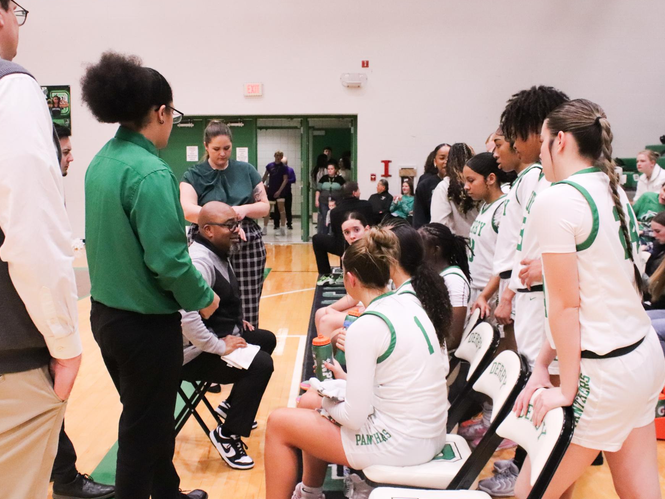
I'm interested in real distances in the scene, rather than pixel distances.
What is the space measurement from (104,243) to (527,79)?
910 centimetres

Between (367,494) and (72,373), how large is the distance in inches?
48.9

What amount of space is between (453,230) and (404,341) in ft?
7.41

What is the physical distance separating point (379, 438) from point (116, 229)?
103cm

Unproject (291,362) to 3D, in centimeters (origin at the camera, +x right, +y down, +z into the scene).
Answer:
(-31, 85, 422)

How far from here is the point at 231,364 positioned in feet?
8.50

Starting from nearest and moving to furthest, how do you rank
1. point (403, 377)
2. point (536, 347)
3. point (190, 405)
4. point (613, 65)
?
point (403, 377), point (536, 347), point (190, 405), point (613, 65)

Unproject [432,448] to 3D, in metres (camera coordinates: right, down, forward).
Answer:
(0.31, 0.63, 1.80)

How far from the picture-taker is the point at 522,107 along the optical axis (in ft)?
7.62

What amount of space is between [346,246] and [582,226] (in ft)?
13.7

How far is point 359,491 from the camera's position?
6.85ft

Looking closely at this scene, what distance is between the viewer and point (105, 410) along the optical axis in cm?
335

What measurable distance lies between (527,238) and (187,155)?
8822 millimetres

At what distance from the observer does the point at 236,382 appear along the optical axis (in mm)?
2686

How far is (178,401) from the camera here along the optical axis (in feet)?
11.4

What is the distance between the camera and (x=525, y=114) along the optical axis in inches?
91.5

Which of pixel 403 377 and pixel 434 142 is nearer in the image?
pixel 403 377

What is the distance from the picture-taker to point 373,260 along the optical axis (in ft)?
6.52

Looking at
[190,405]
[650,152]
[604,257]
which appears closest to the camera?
[604,257]

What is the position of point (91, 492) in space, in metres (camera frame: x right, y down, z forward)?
(-1.04, 1.05, 2.41)

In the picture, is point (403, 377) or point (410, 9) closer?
point (403, 377)

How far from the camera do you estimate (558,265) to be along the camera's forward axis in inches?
58.8

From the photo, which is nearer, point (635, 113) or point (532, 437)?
point (532, 437)
